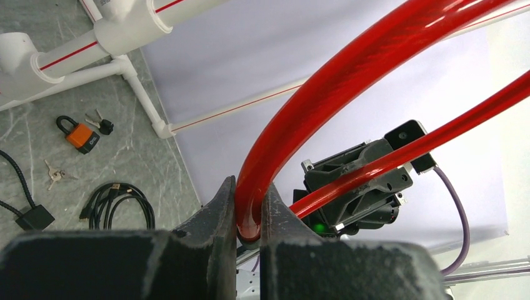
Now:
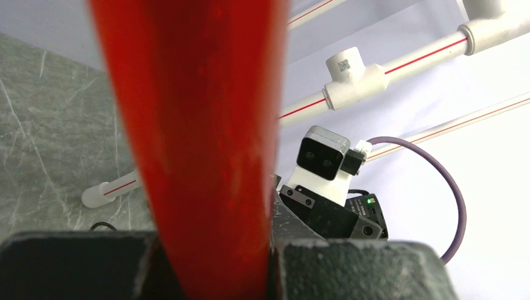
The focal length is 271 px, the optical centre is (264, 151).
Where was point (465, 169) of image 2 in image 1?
[429, 94]
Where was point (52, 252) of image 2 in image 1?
on the gripper
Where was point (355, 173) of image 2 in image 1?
moved
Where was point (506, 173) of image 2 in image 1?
[468, 100]
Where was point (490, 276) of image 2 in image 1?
[430, 199]
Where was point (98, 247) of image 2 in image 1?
on the gripper
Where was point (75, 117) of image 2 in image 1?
out of view
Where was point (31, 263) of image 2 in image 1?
on the gripper
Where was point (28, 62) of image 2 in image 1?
out of view
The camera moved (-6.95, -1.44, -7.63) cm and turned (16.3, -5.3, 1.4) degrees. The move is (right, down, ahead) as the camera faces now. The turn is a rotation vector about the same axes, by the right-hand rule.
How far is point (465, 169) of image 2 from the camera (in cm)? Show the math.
Same point in image 1: (429, 94)
Lens distortion: small
Without the rotation = (429, 94) rotated by (-16.3, 5.3, -1.4) degrees = (461, 166)
Parallax in x = 461 - 465 = -4 px, too small to triangulate
Depth: about 76.9 cm
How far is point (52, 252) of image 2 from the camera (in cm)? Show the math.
Same point in image 1: it moves with the camera, so can't triangulate
Depth: about 3.3 cm
